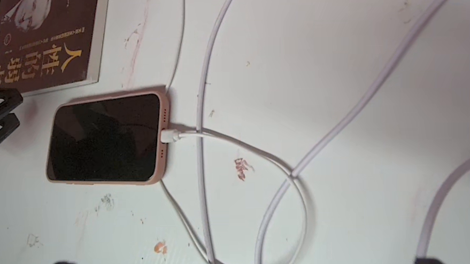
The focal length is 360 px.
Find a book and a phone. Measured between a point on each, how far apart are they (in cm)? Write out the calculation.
Book: pixel (48, 26), depth ≈ 42.4 cm
Phone: pixel (105, 133), depth ≈ 33.5 cm
Gap across the image ≈ 14.5 cm
Depth gap = 42.4 - 33.5 = 8.9 cm
Total distance = sqrt(gap across the image^2 + depth gap^2) = sqrt(14.5^2 + 8.9^2) = 17.0 cm
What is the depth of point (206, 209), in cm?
27.6
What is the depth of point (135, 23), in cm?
37.2
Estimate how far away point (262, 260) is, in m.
0.246
